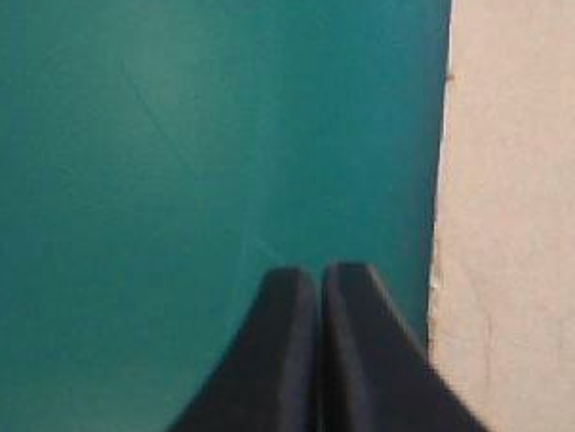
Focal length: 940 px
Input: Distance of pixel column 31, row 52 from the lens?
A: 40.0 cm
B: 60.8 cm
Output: A
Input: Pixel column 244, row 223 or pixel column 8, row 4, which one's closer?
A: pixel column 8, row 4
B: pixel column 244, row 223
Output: B
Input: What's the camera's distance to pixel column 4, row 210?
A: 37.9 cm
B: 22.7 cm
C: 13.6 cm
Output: A
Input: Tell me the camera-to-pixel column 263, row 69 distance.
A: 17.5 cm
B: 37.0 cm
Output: B
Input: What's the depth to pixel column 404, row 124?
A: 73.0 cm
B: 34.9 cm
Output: B
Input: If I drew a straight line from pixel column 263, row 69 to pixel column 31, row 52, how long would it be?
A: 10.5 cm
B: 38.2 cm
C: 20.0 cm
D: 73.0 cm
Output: A
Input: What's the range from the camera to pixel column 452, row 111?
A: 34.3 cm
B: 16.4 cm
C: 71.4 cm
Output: A
